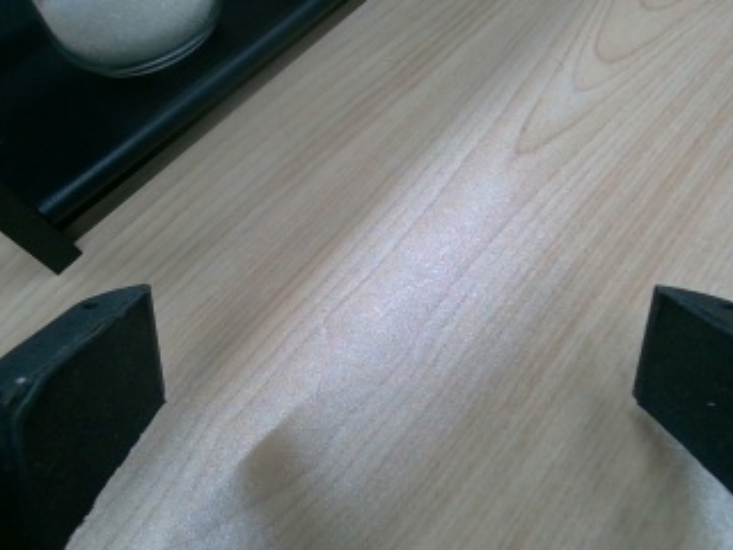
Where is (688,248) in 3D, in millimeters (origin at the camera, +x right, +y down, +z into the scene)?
(74, -6, 117)

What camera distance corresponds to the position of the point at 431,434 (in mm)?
105

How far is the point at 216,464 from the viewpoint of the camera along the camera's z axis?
10.9 cm

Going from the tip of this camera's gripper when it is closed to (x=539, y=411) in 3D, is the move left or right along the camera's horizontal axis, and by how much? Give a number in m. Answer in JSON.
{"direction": "right", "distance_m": 0.031}

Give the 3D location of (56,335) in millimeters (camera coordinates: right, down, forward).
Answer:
(-45, 9, 70)

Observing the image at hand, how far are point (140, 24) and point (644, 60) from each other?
6.35 inches

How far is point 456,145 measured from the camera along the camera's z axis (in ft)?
0.486

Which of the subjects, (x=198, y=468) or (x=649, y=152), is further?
(x=649, y=152)

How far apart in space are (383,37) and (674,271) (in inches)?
5.10

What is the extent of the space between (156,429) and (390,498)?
0.058 metres

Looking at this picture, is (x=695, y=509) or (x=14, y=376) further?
(x=695, y=509)

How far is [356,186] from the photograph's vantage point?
147 mm

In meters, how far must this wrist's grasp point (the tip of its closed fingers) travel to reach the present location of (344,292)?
0.018

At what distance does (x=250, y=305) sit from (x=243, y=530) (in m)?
0.054

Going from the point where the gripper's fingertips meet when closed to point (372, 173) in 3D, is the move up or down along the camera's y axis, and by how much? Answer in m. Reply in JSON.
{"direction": "up", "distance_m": 0.038}

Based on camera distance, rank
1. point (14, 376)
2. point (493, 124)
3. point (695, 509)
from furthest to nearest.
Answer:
point (493, 124) > point (695, 509) > point (14, 376)

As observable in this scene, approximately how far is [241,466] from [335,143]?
0.100 meters

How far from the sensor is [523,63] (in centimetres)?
16.3

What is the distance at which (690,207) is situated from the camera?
123 mm

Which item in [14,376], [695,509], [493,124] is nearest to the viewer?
[14,376]

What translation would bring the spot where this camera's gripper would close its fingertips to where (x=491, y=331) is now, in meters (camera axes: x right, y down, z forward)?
(0.024, 0.005, 0.001)

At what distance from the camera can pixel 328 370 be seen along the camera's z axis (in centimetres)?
11.7

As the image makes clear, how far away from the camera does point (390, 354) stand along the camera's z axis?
4.58 inches

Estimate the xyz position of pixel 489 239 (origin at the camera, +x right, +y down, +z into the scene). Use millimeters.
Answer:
(31, -9, 128)

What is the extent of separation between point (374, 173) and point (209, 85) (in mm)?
68

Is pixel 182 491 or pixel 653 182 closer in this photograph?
pixel 182 491

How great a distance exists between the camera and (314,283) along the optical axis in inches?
5.15
